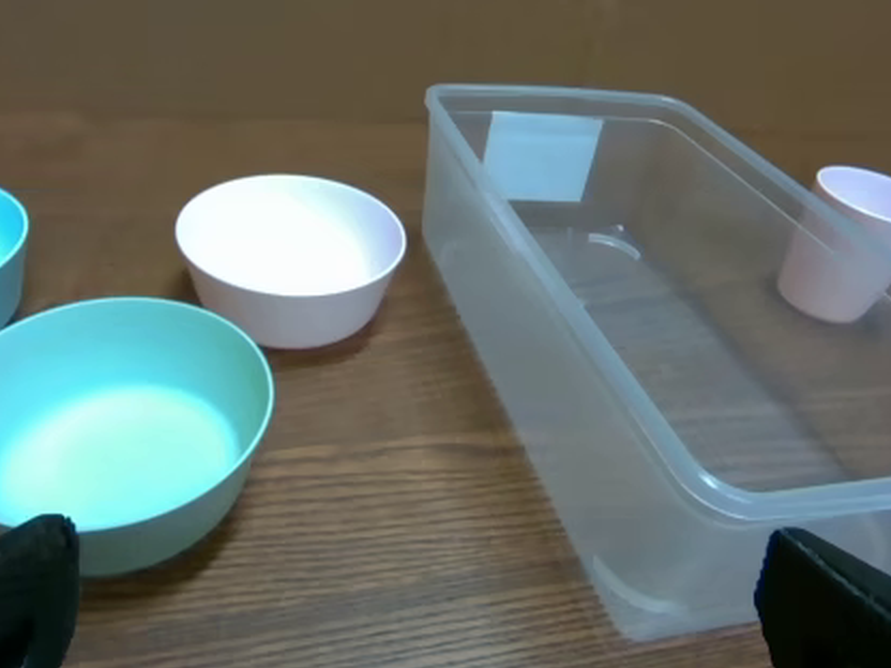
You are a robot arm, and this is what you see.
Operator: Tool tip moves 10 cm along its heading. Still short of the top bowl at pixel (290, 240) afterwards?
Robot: yes
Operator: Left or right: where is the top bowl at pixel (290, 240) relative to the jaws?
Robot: The top bowl at pixel (290, 240)? left.
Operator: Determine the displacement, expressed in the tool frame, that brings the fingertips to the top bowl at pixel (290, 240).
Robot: Move the gripper 8.0 cm left, 7.5 cm down and 32.0 cm forward.
